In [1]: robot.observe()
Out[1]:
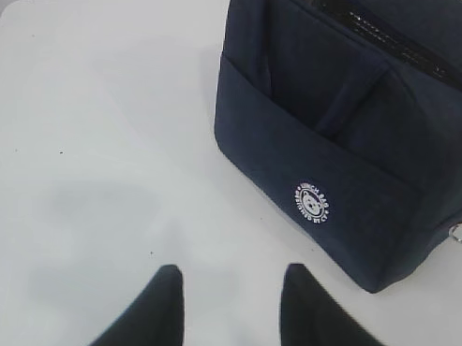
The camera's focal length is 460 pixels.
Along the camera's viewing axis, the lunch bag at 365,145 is 31.1 cm out.
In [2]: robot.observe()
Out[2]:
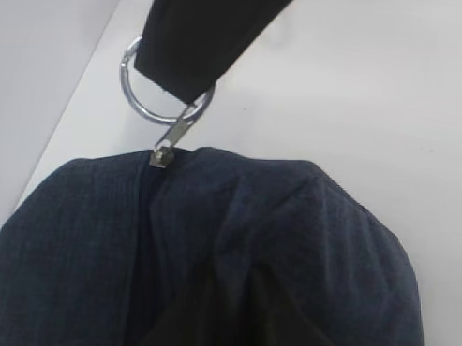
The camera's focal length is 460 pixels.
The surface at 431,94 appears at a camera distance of 30.5 cm.
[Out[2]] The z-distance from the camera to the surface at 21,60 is 38.2 cm.
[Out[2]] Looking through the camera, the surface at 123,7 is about 44.9 cm away.
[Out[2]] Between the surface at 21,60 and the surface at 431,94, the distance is 31.6 cm.
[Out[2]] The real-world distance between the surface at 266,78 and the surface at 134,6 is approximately 17.1 cm.
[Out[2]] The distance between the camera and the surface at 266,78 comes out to 35.9 cm.
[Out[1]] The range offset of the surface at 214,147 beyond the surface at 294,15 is 14.8 cm.
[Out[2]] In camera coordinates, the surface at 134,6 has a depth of 44.4 cm.
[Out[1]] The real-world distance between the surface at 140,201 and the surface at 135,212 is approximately 1.4 cm.
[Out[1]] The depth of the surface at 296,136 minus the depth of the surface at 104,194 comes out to -7.6 cm.
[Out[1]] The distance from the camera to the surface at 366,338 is 8.4 cm.
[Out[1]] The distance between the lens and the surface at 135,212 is 41.8 cm.
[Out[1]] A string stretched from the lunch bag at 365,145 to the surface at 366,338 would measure 24.1 cm.
